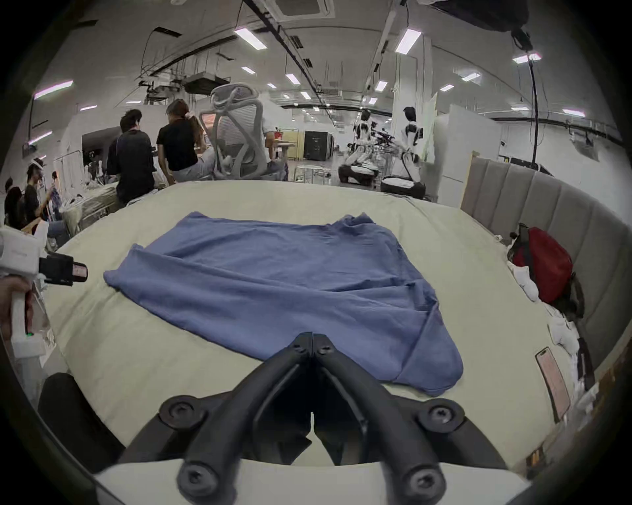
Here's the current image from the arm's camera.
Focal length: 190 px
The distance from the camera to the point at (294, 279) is thirty-one centimetres.
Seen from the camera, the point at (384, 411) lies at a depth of four centimetres.
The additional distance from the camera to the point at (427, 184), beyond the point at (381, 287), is two hundred sixty centimetres.
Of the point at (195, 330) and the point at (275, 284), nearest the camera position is the point at (195, 330).
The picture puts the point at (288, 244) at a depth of forty-one centimetres.
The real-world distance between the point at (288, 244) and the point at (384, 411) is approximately thirty-eight centimetres.
